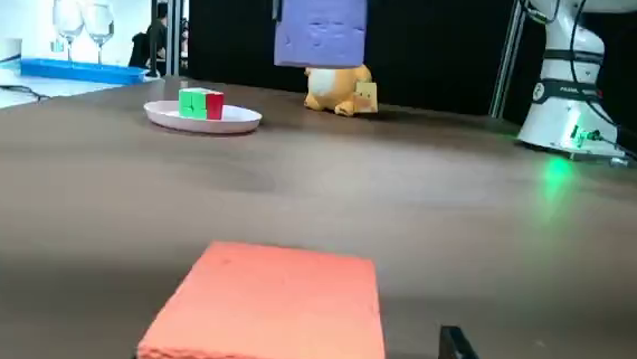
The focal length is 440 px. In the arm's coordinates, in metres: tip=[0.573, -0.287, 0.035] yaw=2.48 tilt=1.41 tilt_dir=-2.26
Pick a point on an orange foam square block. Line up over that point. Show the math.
Orange foam square block: at (262, 358)
Going straight down, the gripper lands at: (314, 332)
Offset right in the picture ≈ -0.011 m
Offset up in the picture ≈ -0.048 m
Picture right, in the arm's axes = (cos(yaw), sin(yaw)) = (cos(2.48), sin(2.48)) = (-0.789, 0.614)
Picture up, in the arm's axes = (-sin(yaw), cos(yaw)) = (-0.614, -0.789)
Move = offset right × picture right + offset up × picture up = -0.011 × (-0.789, 0.614) + (-0.048) × (-0.614, -0.789) = (0.038, 0.031) m
New position = tip + move = (0.573, -0.287) + (0.038, 0.031) = (0.611, -0.256) m
Length of the move = √(0.038² + 0.031²) = 0.049 m
Lined up before moving (within 0.02 m)? 0.049 ≥ 0.02, so no
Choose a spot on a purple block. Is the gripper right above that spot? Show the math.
Purple block: at (324, 7)
Going straight down, the gripper lands at: (314, 332)
Offset right in the picture ≈ -0.019 m, after correcting for the viewing angle (in raw pixels, the point is right of the landing spot)
Offset up in the picture ≈ 0.233 m
Picture right, in the arm's axes = (cos(yaw), sin(yaw)) = (cos(2.48), sin(2.48)) = (-0.789, 0.614)
Picture up, in the arm's axes = (-sin(yaw), cos(yaw)) = (-0.614, -0.789)
Move = offset right × picture right + offset up × picture up = -0.019 × (-0.789, 0.614) + 0.233 × (-0.614, -0.789) = (-0.128, -0.196) m
New position = tip + move = (0.573, -0.287) + (-0.128, -0.196) = (0.445, -0.483) m
Length of the move = √((-0.128)² + (-0.196)²) = 0.234 m
Lined up (within 0.02 m)? 0.234 ≥ 0.02, so no
